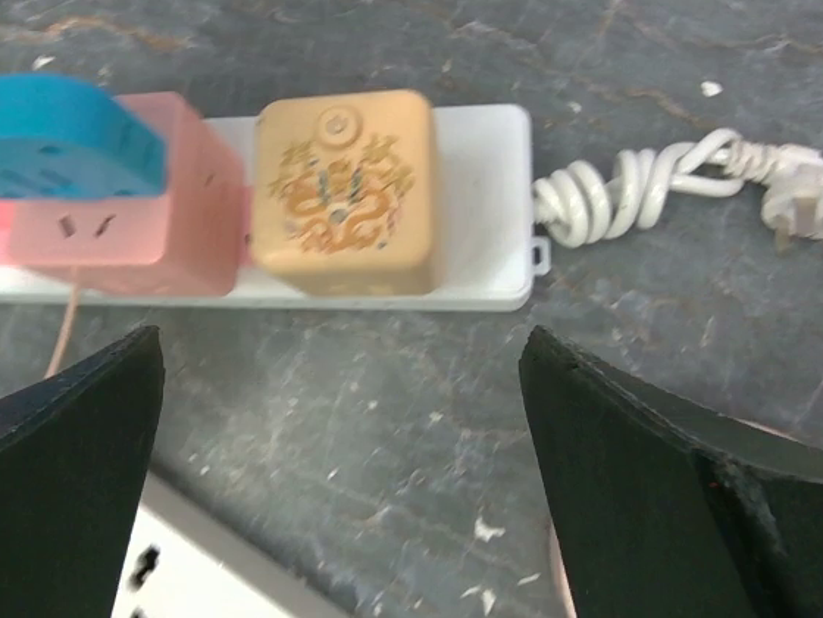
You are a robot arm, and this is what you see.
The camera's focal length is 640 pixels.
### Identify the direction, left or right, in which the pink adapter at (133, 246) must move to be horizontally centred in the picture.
Right.

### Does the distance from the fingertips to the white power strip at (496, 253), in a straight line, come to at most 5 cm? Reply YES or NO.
NO.

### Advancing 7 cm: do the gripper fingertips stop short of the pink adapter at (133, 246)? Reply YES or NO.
NO.

